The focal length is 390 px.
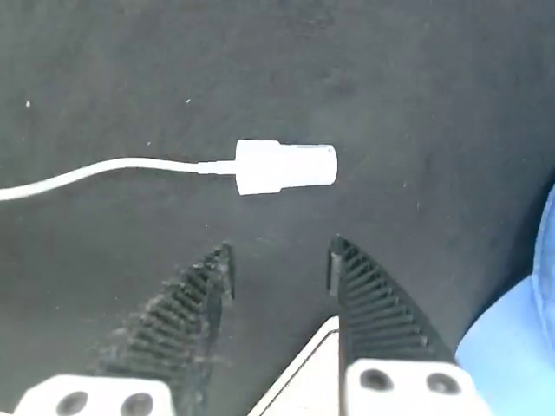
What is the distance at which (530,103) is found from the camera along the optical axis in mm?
186

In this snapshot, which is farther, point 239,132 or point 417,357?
point 239,132

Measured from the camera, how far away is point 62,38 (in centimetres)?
14.6

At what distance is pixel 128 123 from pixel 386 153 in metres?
0.116

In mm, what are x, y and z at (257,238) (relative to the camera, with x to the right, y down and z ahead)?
(-8, 18, 195)

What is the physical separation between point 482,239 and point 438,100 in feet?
0.280

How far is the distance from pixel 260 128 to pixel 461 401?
0.421 feet

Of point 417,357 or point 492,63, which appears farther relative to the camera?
point 492,63

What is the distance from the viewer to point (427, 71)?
0.173 meters

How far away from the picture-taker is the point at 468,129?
0.187 meters

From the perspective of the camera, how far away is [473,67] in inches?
6.88

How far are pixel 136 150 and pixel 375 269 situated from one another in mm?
112

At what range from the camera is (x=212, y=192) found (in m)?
0.181

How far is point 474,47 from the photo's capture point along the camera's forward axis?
17.1cm

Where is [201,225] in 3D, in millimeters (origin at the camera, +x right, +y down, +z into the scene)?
(-34, 11, 187)

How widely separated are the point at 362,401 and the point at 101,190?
142 mm

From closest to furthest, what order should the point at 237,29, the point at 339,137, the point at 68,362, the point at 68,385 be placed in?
the point at 68,385 < the point at 237,29 < the point at 339,137 < the point at 68,362

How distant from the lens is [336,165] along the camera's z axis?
0.176m

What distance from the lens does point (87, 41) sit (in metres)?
0.148

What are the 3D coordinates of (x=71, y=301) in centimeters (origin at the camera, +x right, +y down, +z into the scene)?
(-9.8, 4.8, 19.3)

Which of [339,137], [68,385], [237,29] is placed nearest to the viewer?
[68,385]

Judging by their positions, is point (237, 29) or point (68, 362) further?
point (68, 362)

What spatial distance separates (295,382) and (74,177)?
0.168 meters
